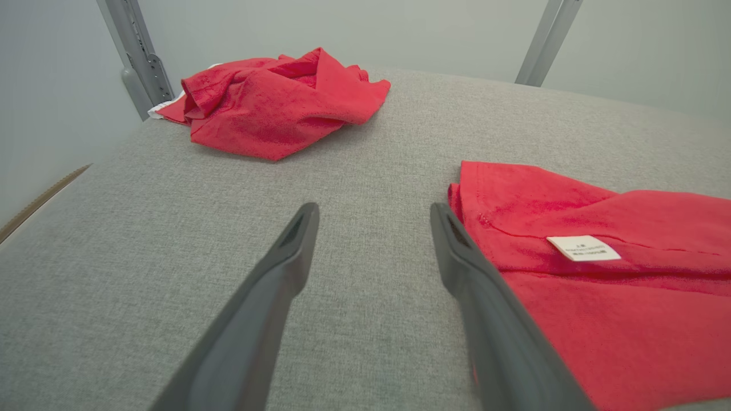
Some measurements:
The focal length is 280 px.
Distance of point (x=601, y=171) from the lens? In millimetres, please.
Approximately 256mm.

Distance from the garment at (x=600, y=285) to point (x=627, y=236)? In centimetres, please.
Straight line: 4.8cm.

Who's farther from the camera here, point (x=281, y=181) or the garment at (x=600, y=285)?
Point (x=281, y=181) is the farther one.

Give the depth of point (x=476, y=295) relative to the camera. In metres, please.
Roughly 0.070m from the viewpoint.

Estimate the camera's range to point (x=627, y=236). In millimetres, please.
Looks like 178mm.

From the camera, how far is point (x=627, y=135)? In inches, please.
It's about 12.4in away.

